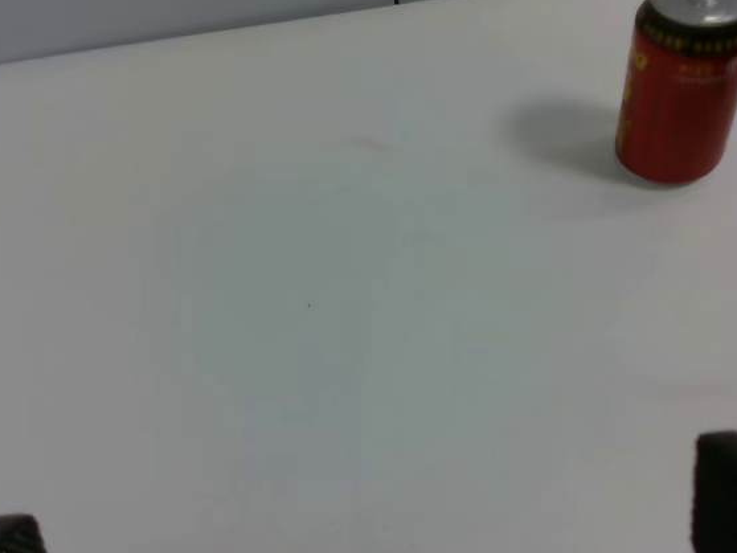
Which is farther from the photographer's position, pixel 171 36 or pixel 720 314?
pixel 171 36

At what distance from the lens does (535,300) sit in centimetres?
42.3

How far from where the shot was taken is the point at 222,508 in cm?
37.1

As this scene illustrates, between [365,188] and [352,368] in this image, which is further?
[365,188]

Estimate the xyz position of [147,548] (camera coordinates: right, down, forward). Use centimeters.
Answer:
(-9.9, 12.2, 36.3)

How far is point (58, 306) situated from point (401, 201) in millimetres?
202

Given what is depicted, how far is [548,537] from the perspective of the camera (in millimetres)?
349

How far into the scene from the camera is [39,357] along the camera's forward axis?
1.413ft

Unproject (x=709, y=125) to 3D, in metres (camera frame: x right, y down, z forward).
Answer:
(0.181, -0.080, 0.427)

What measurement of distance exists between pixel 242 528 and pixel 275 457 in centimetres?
3.6

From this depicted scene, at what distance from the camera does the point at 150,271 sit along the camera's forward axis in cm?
46.2

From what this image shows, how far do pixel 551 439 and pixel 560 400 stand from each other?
2.2 cm

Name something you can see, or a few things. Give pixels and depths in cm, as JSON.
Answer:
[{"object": "red drink can", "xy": [686, 78], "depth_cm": 40.4}]

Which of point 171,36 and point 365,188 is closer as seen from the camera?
point 365,188

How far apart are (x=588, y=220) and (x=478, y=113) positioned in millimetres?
112

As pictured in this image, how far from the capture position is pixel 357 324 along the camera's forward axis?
0.427 m

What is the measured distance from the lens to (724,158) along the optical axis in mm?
469

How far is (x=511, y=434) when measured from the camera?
1.242 ft
